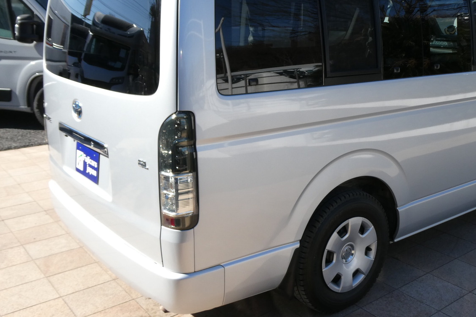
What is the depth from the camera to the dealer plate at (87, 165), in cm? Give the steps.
Edges: (76, 142), (97, 184)
Actual size across the view: about 23.9 cm
Size in pixels = sqrt((97 - 76)^2 + (184 - 142)^2) = 47 px
Focal length: about 510 px
Distance from the camera = focal length * actual size / size in pixels = 510 * 23.9 / 47 = 259.3 cm
